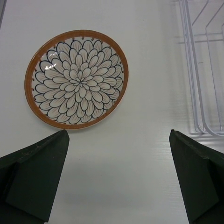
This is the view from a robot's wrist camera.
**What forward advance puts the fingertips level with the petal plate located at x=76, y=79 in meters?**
0.211

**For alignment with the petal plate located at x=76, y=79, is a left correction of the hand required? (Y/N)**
Y.

